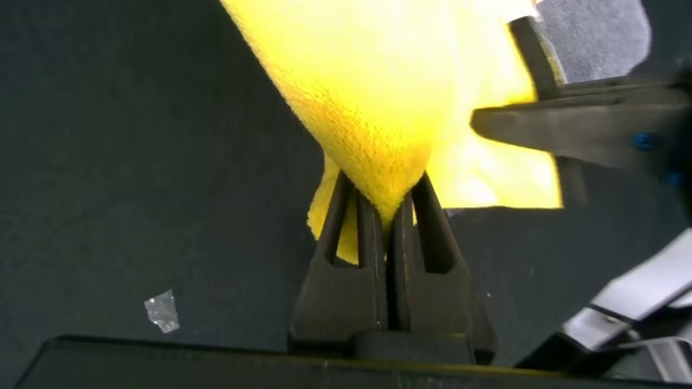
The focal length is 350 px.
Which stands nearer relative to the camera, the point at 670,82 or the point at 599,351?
the point at 670,82

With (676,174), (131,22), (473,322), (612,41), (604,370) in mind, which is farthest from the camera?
(604,370)

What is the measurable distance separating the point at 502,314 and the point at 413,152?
268 mm

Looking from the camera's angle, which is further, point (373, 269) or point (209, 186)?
point (209, 186)

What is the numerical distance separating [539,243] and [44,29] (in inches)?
15.91

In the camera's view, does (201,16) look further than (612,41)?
No

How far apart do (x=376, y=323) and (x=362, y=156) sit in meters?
0.048

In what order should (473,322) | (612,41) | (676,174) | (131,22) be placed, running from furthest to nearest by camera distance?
(612,41), (131,22), (676,174), (473,322)

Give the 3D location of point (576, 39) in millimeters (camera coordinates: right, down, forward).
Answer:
(217, -141, 316)

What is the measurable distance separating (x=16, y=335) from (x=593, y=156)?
0.307 metres

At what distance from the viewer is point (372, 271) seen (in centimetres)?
9.1

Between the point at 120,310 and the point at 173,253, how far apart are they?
46 millimetres

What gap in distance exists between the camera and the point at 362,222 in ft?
0.333

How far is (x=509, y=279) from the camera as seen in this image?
0.316 meters

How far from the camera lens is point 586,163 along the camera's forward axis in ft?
1.125

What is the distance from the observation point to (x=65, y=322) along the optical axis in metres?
0.206

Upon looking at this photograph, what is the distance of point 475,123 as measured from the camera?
15.7 cm

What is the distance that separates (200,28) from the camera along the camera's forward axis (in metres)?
0.224

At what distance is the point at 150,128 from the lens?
0.217m

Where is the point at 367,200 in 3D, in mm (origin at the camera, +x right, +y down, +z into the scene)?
(8, 2, 106)

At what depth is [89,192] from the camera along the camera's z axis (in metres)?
0.208

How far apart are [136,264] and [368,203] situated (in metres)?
0.181

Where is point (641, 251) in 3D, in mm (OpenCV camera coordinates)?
(327, 63, 374)
